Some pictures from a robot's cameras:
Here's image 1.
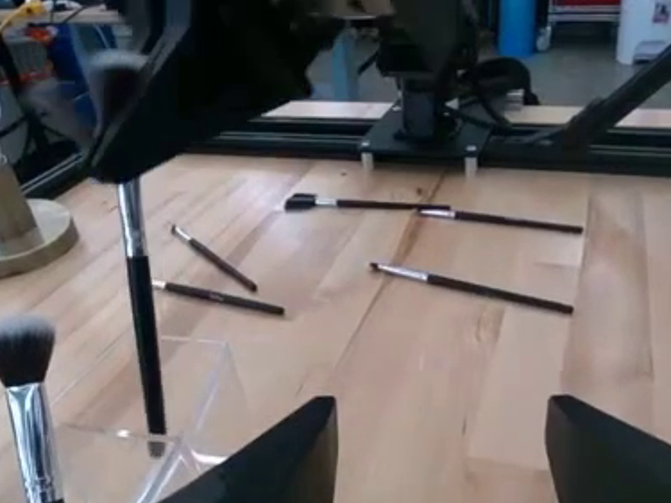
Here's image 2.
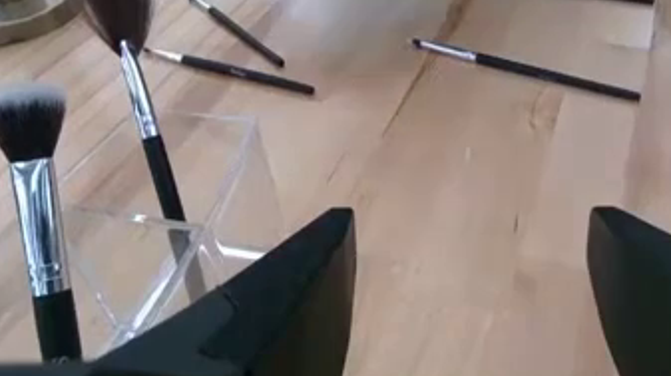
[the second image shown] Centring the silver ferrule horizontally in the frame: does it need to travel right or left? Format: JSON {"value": "right"}
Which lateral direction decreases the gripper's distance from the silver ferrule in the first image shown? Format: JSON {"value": "left"}
